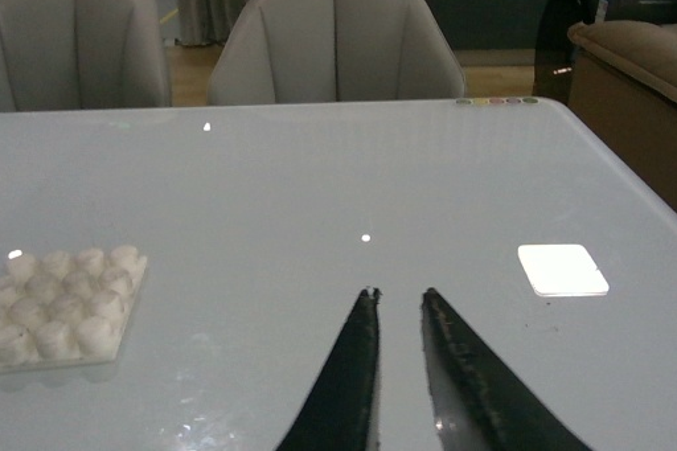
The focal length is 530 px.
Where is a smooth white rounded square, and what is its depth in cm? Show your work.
Position in the image: (561, 270)
Opposite edges: (524, 270), (599, 270)
Size in pixels = 599 − 524 = 75 px
Real size ≈ 7.2 cm
Depth = focal length × real size ÷ size in pixels = 530 × 7.2 ÷ 75 = 50.9 cm
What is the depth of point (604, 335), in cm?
43.2
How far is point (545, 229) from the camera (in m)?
0.569
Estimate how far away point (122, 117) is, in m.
0.876
